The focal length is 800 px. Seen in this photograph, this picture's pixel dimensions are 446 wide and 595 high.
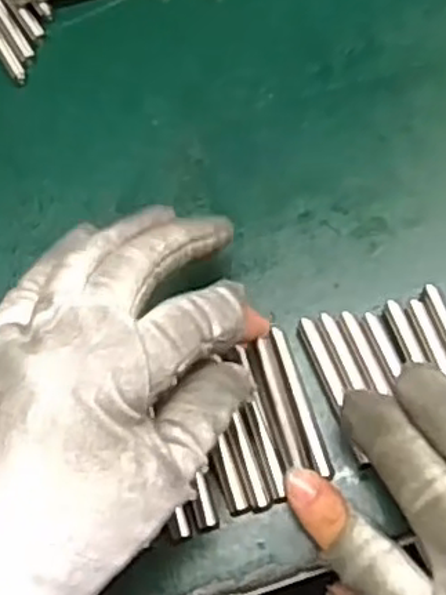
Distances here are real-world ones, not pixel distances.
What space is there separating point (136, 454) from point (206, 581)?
0.08m

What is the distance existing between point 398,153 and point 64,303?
0.16m

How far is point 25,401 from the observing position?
9.50 inches

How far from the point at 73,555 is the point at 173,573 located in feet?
0.25

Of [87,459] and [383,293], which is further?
[383,293]

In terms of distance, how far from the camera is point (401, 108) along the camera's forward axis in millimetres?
352

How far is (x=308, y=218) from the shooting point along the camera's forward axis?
339 millimetres

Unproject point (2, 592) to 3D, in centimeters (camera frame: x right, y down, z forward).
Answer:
(-5.8, 7.7, 22.2)

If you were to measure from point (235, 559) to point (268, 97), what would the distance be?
0.634ft

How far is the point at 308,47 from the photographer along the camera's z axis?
1.200 ft

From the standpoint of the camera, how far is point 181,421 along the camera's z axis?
0.838 ft

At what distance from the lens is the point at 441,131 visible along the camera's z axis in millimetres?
347

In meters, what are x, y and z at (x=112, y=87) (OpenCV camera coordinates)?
(-0.052, -0.098, 0.366)

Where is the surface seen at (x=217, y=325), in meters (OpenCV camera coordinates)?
(-0.002, 0.008, 0.261)

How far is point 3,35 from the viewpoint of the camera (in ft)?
1.22

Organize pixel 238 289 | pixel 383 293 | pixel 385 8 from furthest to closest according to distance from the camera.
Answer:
pixel 385 8 → pixel 383 293 → pixel 238 289

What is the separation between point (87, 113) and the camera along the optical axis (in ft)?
1.18

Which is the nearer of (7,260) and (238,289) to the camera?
(238,289)

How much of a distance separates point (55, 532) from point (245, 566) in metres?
0.09

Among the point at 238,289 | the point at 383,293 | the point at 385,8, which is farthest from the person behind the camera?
the point at 385,8

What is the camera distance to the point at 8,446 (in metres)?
0.24

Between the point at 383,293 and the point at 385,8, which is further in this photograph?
the point at 385,8

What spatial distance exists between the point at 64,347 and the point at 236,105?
158 millimetres
